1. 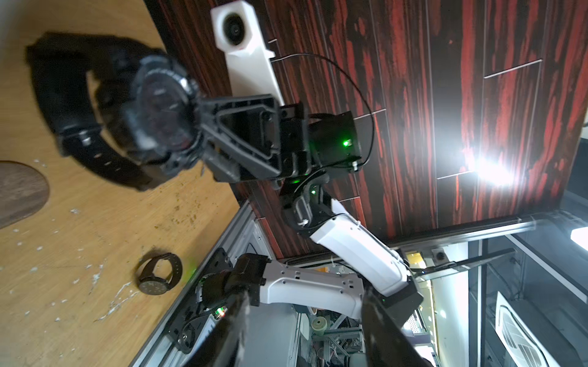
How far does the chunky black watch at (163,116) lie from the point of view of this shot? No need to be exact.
9 cm.
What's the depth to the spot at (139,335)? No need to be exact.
31 cm.
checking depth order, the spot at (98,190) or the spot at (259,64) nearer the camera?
The spot at (259,64).
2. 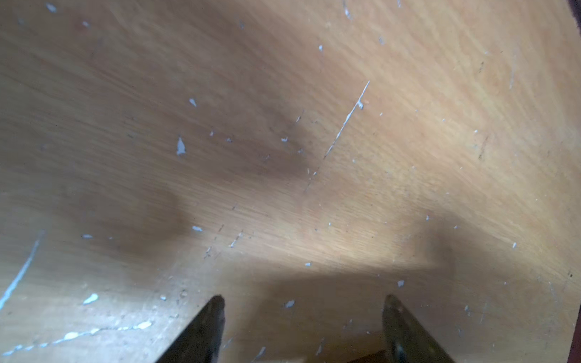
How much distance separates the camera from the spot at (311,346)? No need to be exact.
17 cm.
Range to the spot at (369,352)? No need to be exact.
19 cm.
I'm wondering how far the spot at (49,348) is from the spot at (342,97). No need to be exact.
19 cm.
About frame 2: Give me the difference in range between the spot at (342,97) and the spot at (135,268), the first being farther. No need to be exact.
4 cm.
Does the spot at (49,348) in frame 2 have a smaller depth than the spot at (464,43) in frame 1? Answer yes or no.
Yes.
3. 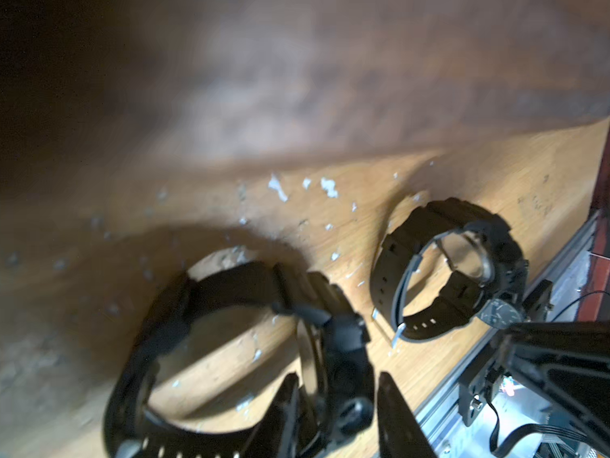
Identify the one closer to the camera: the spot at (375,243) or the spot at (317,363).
The spot at (317,363).
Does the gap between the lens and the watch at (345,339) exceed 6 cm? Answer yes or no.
Yes.
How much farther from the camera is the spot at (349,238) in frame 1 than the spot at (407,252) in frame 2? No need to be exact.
11 cm.
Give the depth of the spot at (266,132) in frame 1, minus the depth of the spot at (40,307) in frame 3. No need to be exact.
8 cm.
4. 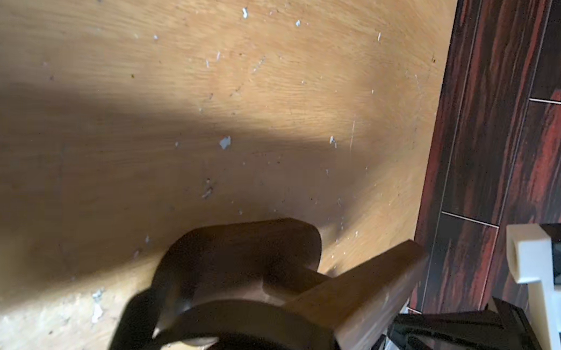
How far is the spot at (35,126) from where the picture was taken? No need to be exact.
12 cm.
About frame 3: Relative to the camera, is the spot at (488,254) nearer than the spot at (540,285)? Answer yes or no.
Yes.
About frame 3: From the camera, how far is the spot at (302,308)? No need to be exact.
9 cm.
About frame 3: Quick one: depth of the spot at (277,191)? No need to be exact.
11 cm.
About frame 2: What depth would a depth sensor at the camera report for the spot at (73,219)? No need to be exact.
10 cm.
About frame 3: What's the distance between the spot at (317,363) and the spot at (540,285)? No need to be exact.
37 cm.
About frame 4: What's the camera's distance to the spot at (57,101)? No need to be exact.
12 cm.
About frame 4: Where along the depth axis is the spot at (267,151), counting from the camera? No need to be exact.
21 cm.
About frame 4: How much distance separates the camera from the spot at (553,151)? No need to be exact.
57 cm.
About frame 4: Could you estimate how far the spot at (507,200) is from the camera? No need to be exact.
62 cm.
